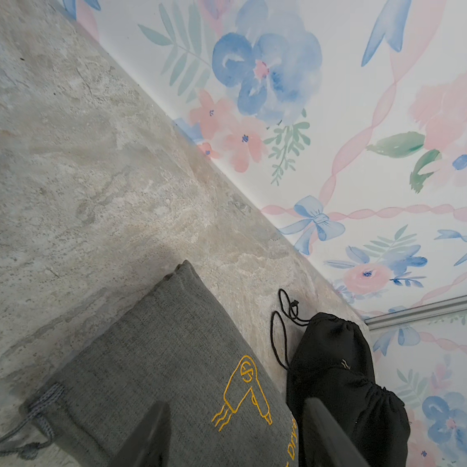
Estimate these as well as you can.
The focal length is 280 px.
To center on the grey pouch located at (174, 369), the arm must translate left.
The forward offset of the grey pouch located at (174, 369) from the gripper's fingertips along the tool axis is 10.6cm.
